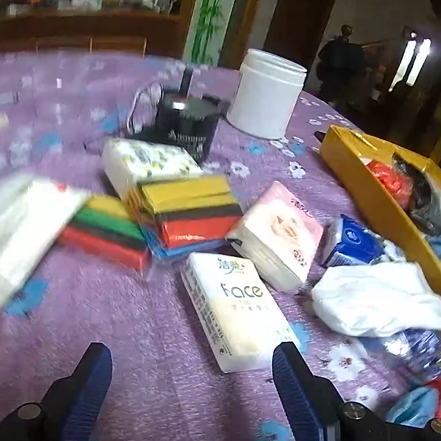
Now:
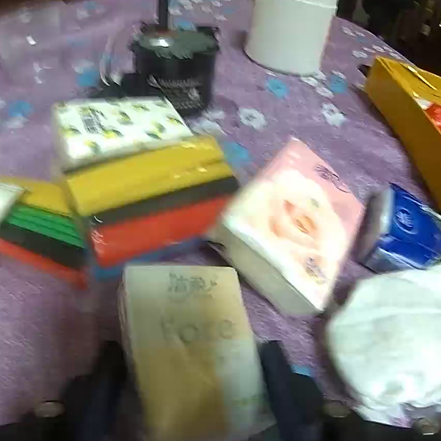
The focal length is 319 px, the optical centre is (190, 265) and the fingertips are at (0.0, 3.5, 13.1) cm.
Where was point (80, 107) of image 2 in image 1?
[129, 144]
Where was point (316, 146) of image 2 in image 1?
[289, 189]
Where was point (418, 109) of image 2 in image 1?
[361, 165]
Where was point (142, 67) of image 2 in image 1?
[163, 123]
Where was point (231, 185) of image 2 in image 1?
[237, 208]
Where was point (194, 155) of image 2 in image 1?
[214, 186]
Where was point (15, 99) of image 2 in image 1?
[43, 131]
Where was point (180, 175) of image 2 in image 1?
[208, 197]
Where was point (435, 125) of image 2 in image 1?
[374, 176]
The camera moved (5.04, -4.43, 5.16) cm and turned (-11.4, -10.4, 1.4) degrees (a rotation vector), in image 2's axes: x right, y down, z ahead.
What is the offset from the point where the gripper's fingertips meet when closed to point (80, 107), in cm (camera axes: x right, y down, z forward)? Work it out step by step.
In image 1: (129, 144)
Lens distortion: too large to triangulate
Depth by eye: about 15.1 cm
Right of the camera: about -6.0 cm
Down from the camera: about -8.6 cm
Offset = (right, down, depth) - fingertips = (-6.0, -8.6, 15.1) - (0.0, 3.5, 13.1) = (-6.0, -12.1, 2.0) cm
If I closed now, would that point be between the fingertips? no
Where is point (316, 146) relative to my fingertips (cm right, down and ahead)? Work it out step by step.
In image 1: (289, 189)
Lens distortion: too large to triangulate
Depth by eye: about 19.3 cm
Right of the camera: about 8.5 cm
Down from the camera: about -8.0 cm
Offset = (right, down, depth) - fingertips = (8.5, -8.0, 19.3) - (0.0, 3.5, 13.1) = (8.5, -11.5, 6.2) cm
If I closed now, would that point be between the fingertips? no
